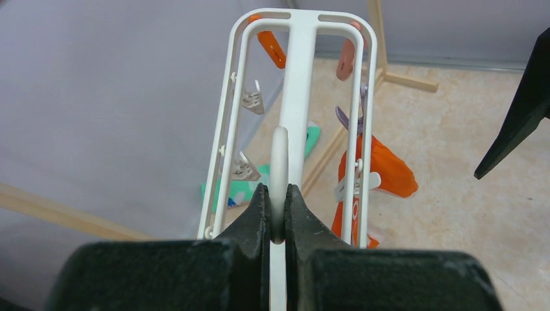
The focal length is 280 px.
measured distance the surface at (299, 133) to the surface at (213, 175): 8 cm
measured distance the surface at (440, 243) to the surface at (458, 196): 10 cm
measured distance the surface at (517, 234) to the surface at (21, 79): 82 cm
